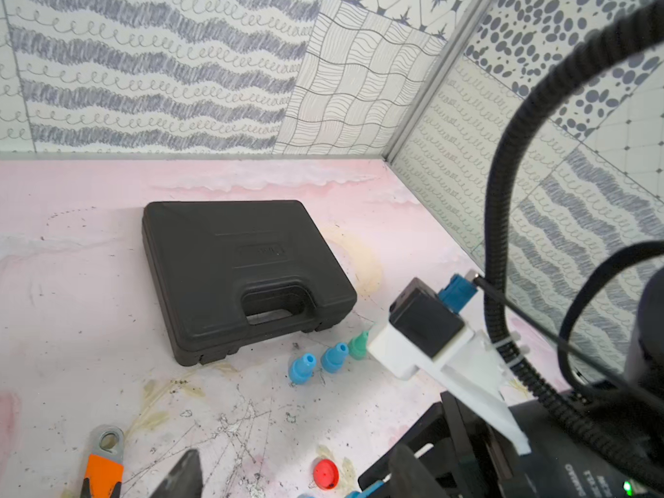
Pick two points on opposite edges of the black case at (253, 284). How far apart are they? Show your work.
Physical size ≈ 18.1 cm
Edge pixels: (230, 201), (269, 338)
Apparent size = √((269 − 230)² + (338 − 201)²) = 142 px
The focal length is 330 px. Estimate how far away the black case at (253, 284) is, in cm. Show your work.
Depth = focal length × physical size / apparent size = 330 × 18.1 / 142 = 42.1 cm
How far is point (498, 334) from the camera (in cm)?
17.5
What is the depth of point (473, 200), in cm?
79.7
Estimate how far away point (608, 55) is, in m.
0.095
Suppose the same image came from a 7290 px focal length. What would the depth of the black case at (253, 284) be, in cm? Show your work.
Depth = focal length × physical size / apparent size = 7290 × 18.1 / 142 = 929.2 cm
